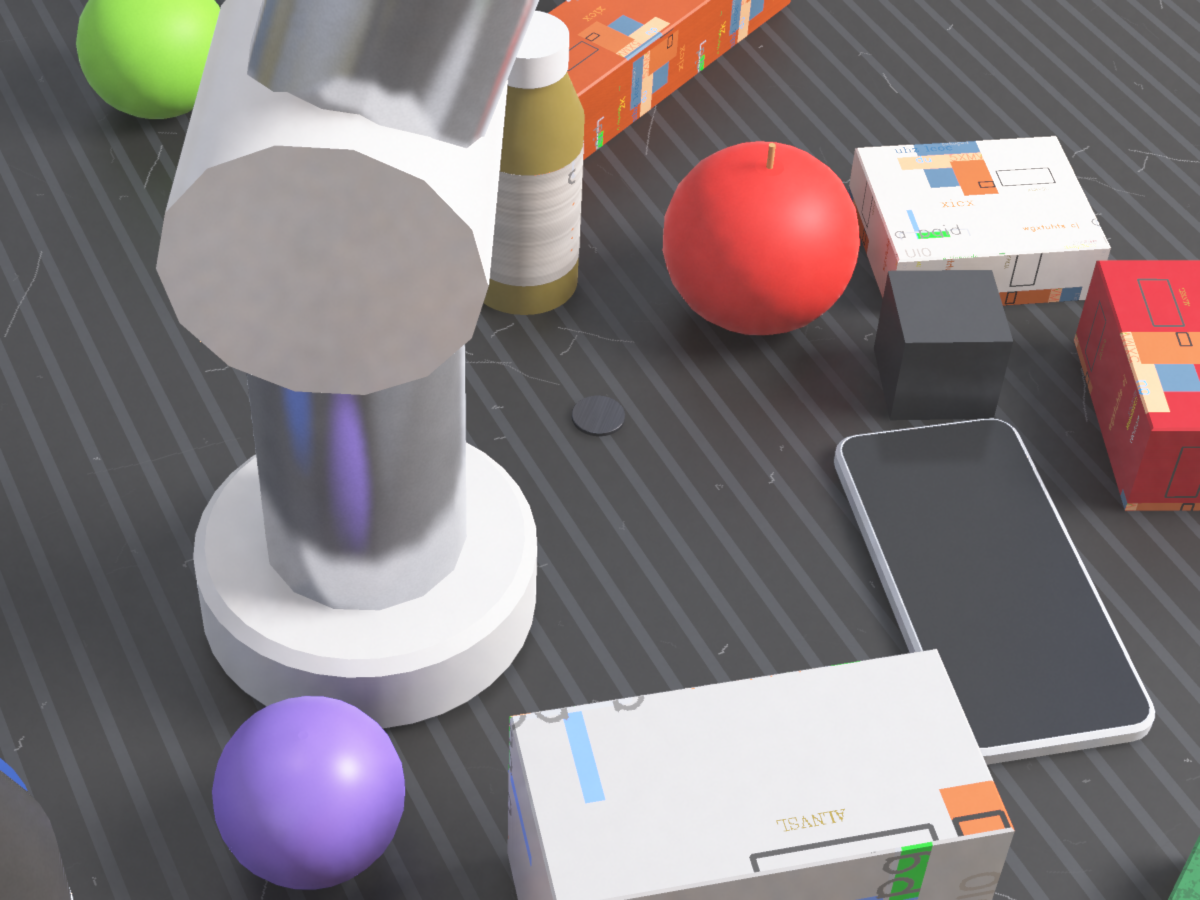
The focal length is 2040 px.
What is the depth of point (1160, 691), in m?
0.681
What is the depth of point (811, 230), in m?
0.750
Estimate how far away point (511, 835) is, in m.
0.610
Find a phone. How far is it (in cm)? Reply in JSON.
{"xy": [993, 587], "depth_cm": 70.0}
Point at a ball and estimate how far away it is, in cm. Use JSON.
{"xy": [308, 792], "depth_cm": 57.8}
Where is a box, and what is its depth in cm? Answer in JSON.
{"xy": [979, 215], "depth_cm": 80.9}
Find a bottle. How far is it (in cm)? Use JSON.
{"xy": [538, 178], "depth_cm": 75.2}
